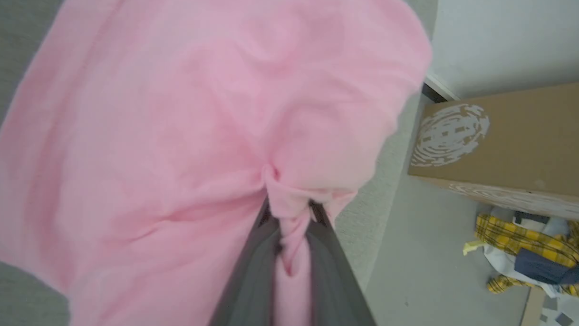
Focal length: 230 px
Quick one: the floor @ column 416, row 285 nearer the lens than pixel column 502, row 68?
No
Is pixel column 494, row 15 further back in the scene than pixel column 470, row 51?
No
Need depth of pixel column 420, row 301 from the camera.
31.0 inches
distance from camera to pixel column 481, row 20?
17.3 inches
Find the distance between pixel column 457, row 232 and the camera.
32.8 inches
